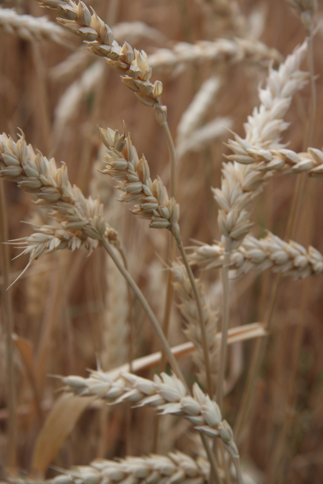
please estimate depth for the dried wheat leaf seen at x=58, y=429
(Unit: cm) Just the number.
27.6
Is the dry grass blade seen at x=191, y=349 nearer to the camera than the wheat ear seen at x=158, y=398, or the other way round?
wheat ear
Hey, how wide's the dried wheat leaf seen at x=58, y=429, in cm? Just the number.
1.4
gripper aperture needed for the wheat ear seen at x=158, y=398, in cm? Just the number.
1.4
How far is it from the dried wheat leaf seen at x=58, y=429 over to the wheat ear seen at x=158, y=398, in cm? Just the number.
9.8
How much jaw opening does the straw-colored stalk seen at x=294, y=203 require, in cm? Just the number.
0.3
